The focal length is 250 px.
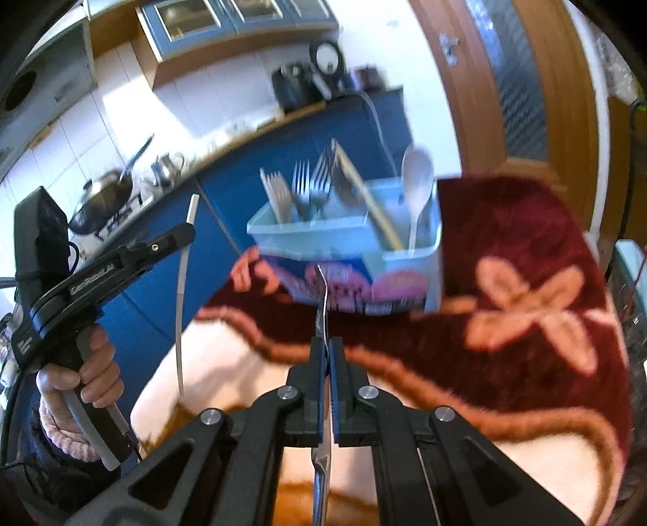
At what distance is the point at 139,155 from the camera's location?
1.712 ft

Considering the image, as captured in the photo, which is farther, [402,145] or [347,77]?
[402,145]

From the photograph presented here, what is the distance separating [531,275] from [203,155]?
1.139 m

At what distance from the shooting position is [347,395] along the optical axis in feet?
0.257

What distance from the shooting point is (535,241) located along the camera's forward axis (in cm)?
22.1

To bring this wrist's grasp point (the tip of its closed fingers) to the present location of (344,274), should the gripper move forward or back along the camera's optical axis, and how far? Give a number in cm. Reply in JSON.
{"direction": "forward", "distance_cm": 8.4}

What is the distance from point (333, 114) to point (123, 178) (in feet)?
2.790

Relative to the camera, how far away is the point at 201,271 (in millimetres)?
723

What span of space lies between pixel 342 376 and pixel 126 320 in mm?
790

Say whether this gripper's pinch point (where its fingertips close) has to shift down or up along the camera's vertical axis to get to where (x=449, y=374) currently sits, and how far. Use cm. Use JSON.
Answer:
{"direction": "down", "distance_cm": 3.9}

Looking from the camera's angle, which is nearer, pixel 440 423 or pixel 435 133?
pixel 440 423

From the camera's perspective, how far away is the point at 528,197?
0.278 metres

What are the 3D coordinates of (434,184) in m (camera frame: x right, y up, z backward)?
(0.093, 0.081, -0.184)

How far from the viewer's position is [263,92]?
1081 mm

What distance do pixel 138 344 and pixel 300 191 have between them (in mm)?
739

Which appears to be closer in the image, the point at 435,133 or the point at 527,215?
the point at 527,215

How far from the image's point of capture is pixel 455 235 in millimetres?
289

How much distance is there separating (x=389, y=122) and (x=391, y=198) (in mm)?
1216

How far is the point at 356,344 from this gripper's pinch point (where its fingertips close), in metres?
0.109

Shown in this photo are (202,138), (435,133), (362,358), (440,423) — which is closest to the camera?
(440,423)

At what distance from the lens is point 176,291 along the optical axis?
0.677 m

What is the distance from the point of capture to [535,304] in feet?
0.612

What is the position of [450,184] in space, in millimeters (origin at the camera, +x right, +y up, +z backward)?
(230, 177, -388)

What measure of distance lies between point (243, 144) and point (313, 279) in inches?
26.03

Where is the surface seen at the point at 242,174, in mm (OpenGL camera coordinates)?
(-266, 344, -719)

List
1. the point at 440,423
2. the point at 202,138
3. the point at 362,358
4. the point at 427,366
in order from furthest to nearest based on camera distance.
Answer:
the point at 202,138, the point at 362,358, the point at 427,366, the point at 440,423

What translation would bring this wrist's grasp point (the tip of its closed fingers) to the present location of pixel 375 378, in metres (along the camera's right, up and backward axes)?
(0.042, -0.046, -0.068)
